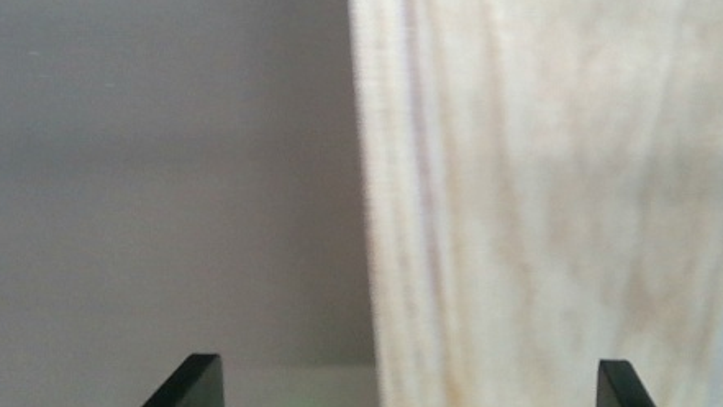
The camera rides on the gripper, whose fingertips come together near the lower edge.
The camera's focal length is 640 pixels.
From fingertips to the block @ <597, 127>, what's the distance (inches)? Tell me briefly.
The block @ <597, 127> lies roughly 8.4 inches from the fingertips.

